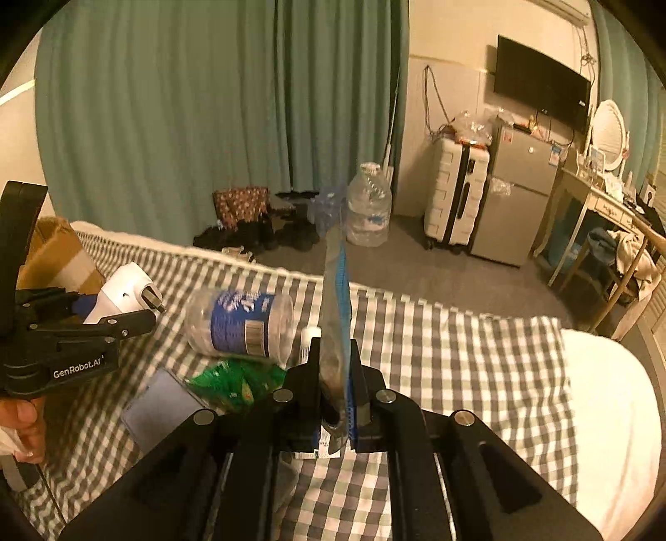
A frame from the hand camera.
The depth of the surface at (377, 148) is 61.3 in.
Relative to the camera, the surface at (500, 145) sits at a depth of 36.4 in.
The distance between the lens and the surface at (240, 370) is 6.9 in.
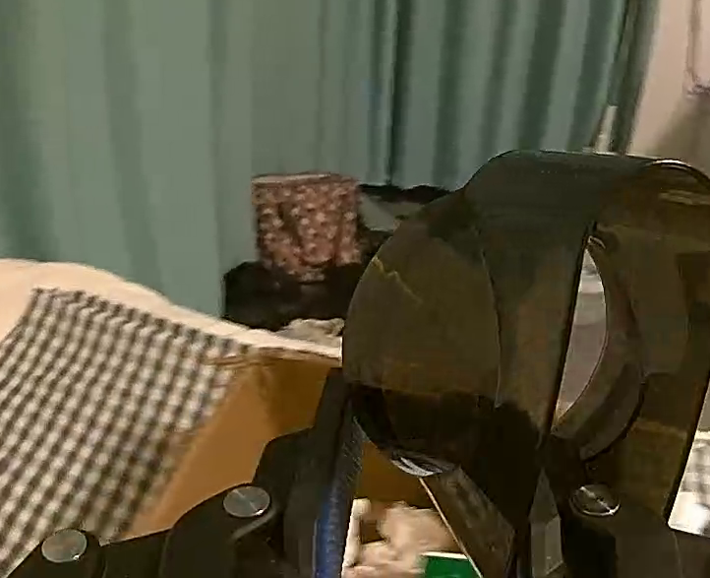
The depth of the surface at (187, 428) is 19.4 in.
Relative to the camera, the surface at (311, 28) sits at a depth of 60.5 in.
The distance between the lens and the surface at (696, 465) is 18.0 in.
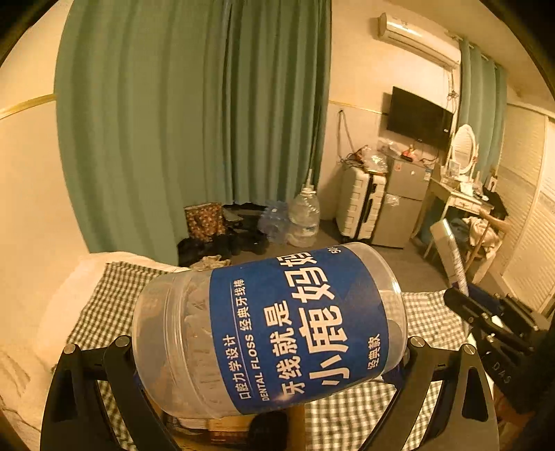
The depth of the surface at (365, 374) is 2.5 in.
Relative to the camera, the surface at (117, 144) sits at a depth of 24.8 in.
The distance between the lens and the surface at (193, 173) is 57.1 in.
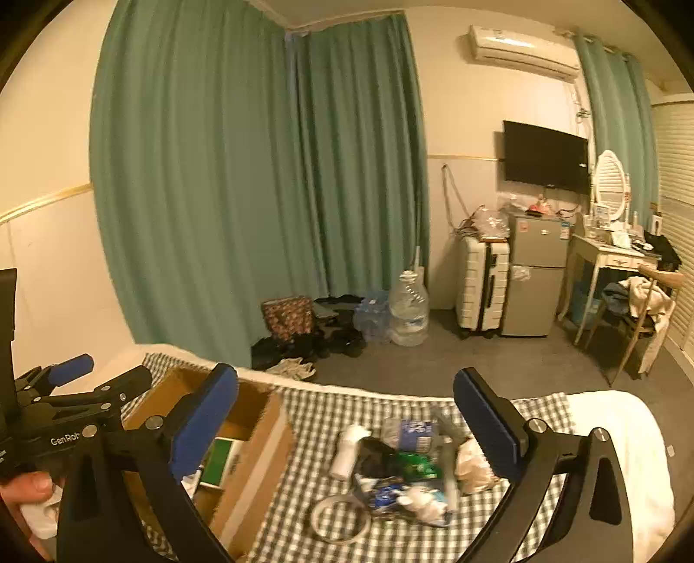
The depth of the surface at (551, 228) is 46.7 in.
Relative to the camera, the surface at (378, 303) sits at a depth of 67.1 in.
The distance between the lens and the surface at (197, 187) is 38.1 in.
